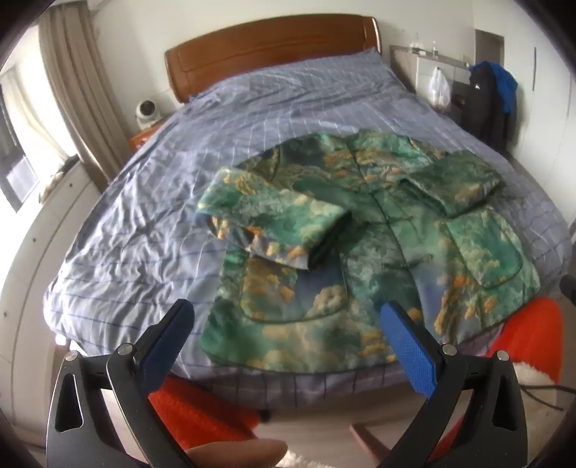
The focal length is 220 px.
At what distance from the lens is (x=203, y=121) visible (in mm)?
1013

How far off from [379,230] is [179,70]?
7.479ft

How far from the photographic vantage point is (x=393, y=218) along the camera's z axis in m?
0.367

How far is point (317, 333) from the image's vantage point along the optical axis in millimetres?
256

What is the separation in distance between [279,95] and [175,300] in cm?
131.2

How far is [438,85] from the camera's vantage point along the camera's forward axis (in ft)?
4.193

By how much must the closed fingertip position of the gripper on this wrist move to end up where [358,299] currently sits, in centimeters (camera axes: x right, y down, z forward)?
(9.7, 4.3, 14.3)

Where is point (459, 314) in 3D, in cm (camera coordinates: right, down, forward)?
(24.6, 10.5, 22.9)

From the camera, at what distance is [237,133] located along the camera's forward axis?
31.88 inches

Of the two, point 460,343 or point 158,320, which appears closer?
point 460,343

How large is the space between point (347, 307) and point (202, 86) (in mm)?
2231

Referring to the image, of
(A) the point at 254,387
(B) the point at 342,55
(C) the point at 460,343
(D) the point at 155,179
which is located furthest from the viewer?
(B) the point at 342,55

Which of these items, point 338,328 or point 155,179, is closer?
point 338,328

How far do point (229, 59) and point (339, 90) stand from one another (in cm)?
114.3

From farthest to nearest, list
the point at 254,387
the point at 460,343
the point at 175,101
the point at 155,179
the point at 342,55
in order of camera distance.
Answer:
the point at 175,101 > the point at 342,55 > the point at 155,179 > the point at 254,387 > the point at 460,343

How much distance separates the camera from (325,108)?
0.872 m

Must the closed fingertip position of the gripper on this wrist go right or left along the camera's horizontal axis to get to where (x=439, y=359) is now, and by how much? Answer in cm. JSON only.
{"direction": "right", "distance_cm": 5.8}

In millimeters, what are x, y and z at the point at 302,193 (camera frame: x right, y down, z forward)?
(36, -99, 457)

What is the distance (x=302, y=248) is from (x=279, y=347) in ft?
0.460

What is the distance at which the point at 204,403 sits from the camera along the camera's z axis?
276 millimetres

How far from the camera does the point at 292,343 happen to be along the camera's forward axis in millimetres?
254

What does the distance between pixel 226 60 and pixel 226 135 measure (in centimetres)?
138.1

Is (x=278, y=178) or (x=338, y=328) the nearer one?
(x=338, y=328)

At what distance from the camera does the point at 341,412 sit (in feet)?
1.934

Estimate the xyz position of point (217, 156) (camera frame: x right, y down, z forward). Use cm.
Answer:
(-22.7, -28.4, 68.7)

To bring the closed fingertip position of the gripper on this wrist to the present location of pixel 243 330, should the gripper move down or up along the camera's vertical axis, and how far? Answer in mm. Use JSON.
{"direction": "down", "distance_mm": 82}

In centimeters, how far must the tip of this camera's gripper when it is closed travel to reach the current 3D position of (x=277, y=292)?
17.1
